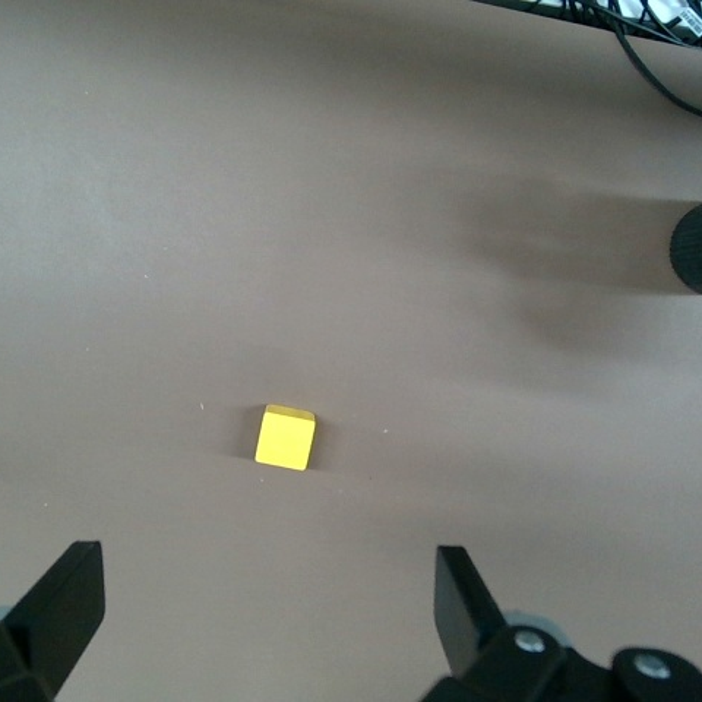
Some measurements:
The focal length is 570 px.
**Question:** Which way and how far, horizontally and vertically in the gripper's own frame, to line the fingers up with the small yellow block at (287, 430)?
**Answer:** Left 0.9 centimetres, down 5.7 centimetres.

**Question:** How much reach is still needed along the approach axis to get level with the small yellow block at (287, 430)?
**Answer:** 37.0 centimetres.

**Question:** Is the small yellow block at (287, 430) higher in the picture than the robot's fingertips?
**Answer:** Yes.

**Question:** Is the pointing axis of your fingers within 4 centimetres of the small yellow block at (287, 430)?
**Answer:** No.

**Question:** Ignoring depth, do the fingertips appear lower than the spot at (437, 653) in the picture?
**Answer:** No.

